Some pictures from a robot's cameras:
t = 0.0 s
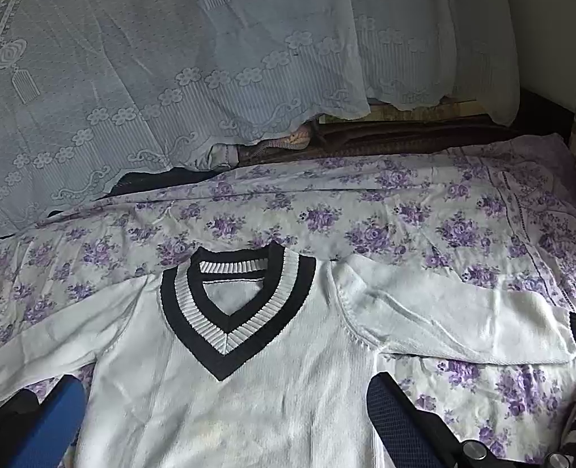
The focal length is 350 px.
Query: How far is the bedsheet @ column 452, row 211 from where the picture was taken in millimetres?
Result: Maybe 551mm.
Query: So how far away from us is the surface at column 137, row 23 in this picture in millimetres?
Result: Roughly 554mm.
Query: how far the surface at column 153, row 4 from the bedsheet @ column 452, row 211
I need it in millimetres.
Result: I get 664mm.
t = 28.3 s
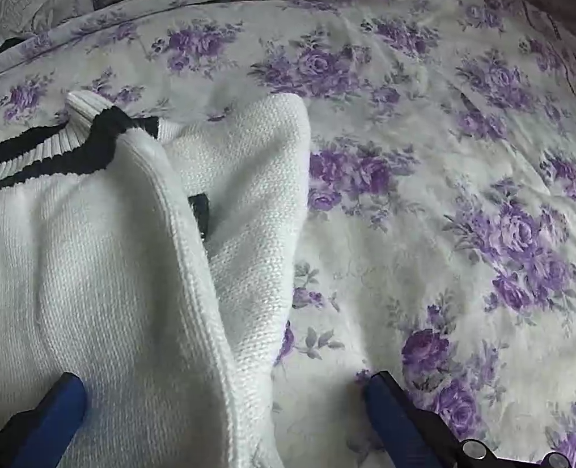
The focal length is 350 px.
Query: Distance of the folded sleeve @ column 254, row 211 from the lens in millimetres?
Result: Maybe 124mm.
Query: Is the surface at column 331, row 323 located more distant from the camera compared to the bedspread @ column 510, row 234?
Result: No
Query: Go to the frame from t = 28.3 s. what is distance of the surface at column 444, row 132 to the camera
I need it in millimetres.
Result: That's 173mm.
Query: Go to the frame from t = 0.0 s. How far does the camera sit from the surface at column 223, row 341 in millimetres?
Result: The camera is 404mm from the surface at column 223, row 341.
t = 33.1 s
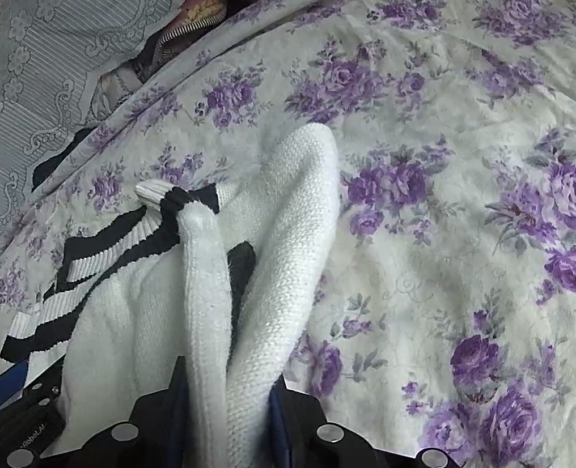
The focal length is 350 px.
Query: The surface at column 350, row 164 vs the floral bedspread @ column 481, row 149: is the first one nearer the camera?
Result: No
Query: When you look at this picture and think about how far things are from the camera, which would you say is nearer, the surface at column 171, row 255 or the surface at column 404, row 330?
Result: The surface at column 404, row 330.
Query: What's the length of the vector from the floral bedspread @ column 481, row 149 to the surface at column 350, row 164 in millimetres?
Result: Close to 66mm.
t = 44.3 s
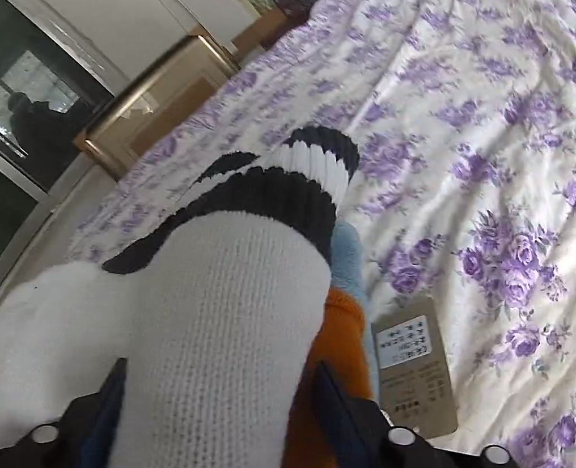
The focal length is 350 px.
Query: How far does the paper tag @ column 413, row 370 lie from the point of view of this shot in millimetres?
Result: I'd estimate 177mm.
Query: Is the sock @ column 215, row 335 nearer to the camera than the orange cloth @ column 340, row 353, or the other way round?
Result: The sock, I think.
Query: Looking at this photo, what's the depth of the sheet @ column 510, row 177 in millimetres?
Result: Somewhere near 225mm.
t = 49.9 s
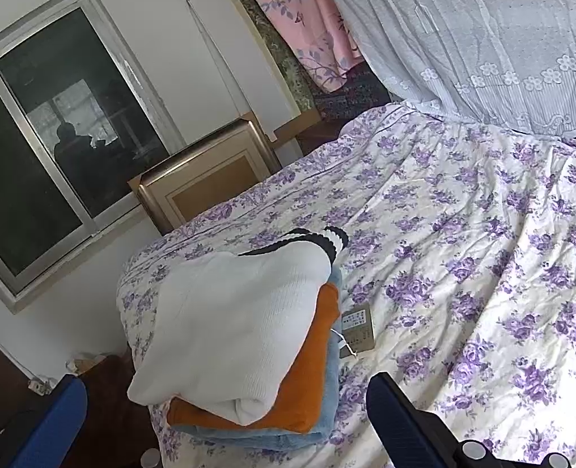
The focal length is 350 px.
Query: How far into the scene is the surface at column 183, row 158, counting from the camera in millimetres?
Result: Close to 1400mm.
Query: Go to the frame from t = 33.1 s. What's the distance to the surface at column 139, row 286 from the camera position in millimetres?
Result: 168mm, roughly.
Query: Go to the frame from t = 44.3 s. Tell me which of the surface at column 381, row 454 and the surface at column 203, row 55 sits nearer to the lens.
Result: The surface at column 381, row 454, I think.
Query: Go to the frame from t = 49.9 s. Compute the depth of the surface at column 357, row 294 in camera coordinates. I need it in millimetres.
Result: Depth: 496mm.
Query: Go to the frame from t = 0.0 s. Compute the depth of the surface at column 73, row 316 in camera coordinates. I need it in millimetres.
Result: It's roughly 456mm from the lens.
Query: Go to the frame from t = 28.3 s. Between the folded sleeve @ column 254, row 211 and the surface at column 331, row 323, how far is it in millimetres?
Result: That's roughly 47mm.
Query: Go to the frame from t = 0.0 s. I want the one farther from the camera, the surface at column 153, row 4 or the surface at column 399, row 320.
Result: The surface at column 153, row 4, I'd say.
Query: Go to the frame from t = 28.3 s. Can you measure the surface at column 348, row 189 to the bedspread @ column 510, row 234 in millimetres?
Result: It comes to 78mm.
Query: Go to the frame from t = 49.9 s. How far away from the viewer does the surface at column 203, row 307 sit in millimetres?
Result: About 346mm.
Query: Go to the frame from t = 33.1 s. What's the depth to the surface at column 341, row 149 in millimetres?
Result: Depth: 184mm.
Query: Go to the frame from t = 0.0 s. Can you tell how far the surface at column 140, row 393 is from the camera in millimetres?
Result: About 350mm from the camera.
